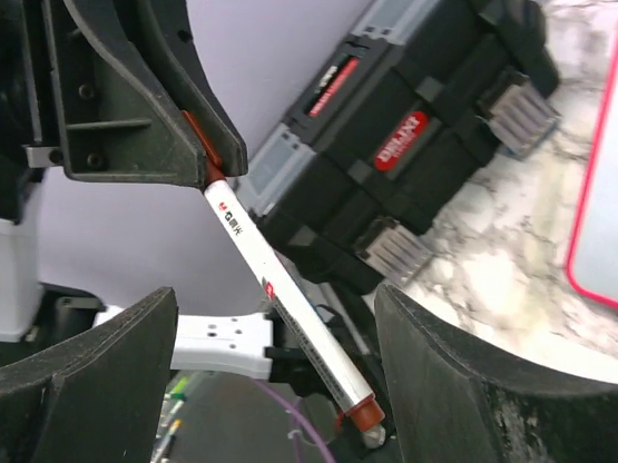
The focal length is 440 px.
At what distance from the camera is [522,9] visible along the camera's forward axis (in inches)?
19.21

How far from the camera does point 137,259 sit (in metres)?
0.721

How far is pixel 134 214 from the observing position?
2.231 ft

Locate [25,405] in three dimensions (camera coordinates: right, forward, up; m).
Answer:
(-0.044, 0.065, -0.027)

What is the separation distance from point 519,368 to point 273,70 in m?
0.625

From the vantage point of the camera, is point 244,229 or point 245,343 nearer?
point 244,229

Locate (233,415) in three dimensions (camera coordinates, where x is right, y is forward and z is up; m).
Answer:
(-0.127, 0.719, -0.308)

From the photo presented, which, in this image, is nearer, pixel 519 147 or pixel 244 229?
pixel 244 229

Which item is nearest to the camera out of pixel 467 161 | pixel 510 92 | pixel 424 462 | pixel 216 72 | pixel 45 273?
pixel 424 462

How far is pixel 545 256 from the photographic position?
470mm

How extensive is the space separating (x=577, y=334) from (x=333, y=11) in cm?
50.8

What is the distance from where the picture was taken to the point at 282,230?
528 millimetres

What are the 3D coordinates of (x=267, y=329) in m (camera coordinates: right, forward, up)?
(-0.047, 0.492, -0.111)

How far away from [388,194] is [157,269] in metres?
0.430

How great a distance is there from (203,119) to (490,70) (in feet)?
1.410

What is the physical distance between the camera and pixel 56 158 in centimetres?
19.5

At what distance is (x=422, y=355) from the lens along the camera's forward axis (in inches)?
3.95

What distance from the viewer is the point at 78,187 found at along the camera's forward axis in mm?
633

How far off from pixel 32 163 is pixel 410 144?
1.360 feet

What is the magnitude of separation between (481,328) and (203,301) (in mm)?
502

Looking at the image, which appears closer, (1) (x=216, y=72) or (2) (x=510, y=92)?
(2) (x=510, y=92)

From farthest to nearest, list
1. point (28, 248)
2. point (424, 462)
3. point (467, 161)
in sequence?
point (467, 161) > point (28, 248) > point (424, 462)

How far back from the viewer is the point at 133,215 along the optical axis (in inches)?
26.81
